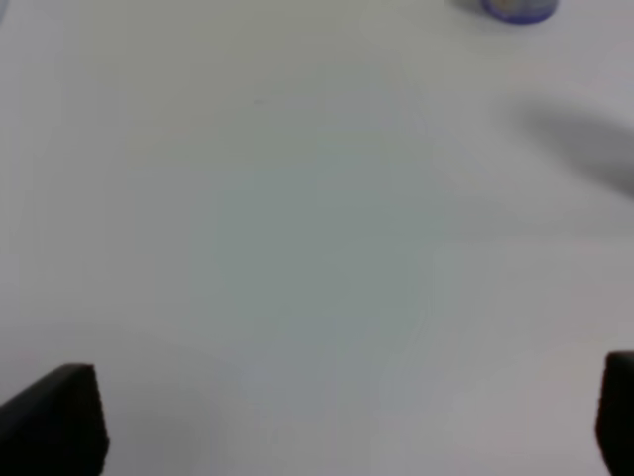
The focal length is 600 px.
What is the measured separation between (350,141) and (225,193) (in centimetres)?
10.3

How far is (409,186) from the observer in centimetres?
43.3

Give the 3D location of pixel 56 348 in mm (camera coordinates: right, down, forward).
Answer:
(-164, 72, 385)

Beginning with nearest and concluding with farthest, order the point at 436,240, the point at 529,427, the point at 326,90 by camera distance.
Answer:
the point at 529,427
the point at 436,240
the point at 326,90

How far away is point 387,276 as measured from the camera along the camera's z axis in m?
0.395

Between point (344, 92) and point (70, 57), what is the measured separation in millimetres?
244

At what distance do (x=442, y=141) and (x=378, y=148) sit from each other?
48mm

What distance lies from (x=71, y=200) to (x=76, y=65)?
5.75 inches

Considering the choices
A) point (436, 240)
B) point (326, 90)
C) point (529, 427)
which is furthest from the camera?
point (326, 90)

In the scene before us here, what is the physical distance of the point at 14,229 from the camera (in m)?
0.437

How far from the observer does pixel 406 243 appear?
408 millimetres

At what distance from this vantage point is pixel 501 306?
378mm

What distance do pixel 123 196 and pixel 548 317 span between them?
0.998ft

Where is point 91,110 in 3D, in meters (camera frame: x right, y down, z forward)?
(-0.184, -0.101, 0.495)

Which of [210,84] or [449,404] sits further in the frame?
[210,84]

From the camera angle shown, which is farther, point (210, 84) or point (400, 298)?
point (210, 84)

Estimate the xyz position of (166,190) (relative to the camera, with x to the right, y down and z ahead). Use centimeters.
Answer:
(-11.1, -3.2, 44.6)

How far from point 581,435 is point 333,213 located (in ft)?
0.671

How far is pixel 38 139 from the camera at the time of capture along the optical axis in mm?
482

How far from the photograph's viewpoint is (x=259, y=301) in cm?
39.2

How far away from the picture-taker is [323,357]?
0.368m

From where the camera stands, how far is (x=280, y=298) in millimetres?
392

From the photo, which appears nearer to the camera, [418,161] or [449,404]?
[449,404]
